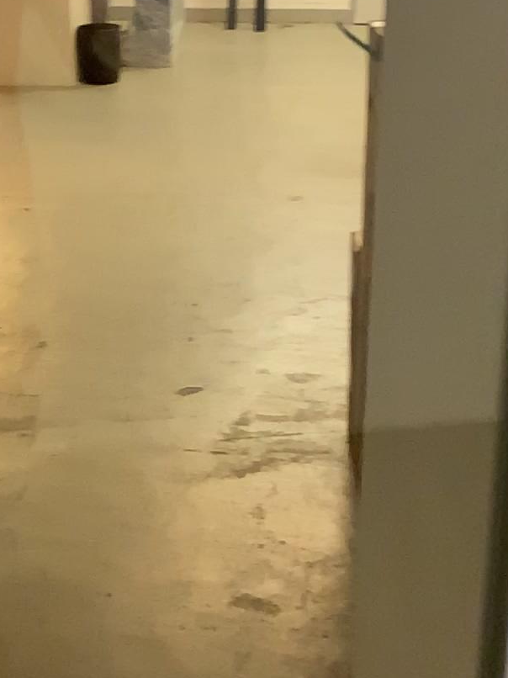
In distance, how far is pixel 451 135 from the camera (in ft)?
4.81

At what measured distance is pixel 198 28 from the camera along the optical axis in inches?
116

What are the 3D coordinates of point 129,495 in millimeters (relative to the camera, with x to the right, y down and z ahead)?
(-345, 432, 3704)

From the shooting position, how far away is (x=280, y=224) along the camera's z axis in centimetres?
318

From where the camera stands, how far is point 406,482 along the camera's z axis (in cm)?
156

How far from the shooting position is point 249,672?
2993 millimetres

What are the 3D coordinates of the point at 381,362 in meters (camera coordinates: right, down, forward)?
(0.15, 0.03, 1.60)

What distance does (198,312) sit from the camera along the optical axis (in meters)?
3.26

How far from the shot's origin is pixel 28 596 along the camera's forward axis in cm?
326

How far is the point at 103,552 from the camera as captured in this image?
11.3ft

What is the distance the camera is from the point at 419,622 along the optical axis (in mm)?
1561
